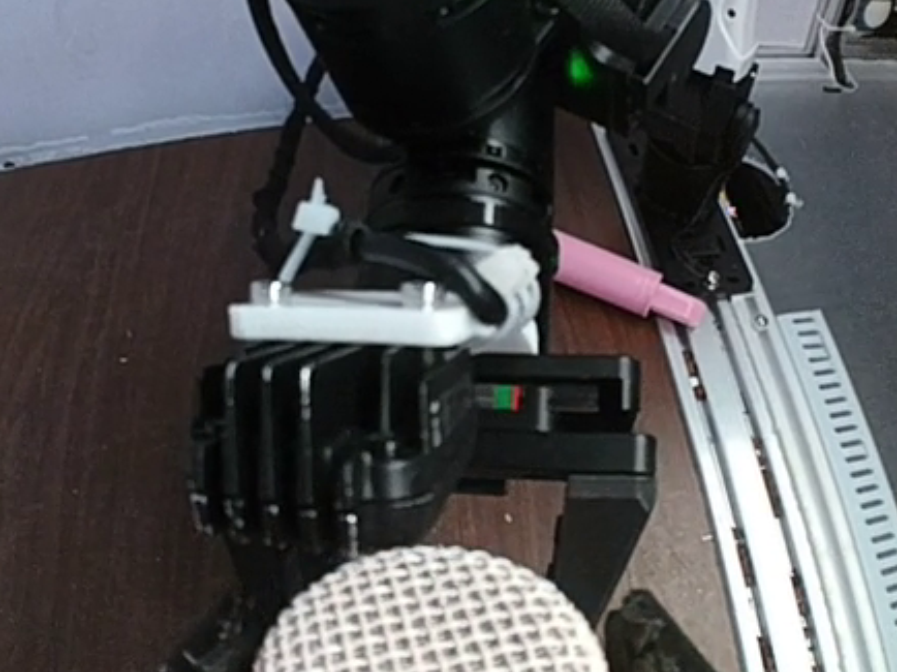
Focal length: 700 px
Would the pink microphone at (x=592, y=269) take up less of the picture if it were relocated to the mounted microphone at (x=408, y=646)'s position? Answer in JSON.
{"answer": "no"}

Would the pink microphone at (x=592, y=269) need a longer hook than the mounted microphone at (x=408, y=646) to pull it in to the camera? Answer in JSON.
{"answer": "yes"}

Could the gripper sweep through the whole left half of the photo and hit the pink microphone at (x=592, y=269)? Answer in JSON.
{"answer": "no"}

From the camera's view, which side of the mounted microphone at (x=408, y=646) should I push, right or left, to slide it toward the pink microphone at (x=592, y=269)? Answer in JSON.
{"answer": "left"}

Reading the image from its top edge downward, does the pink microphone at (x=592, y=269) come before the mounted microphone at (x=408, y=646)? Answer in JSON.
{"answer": "yes"}

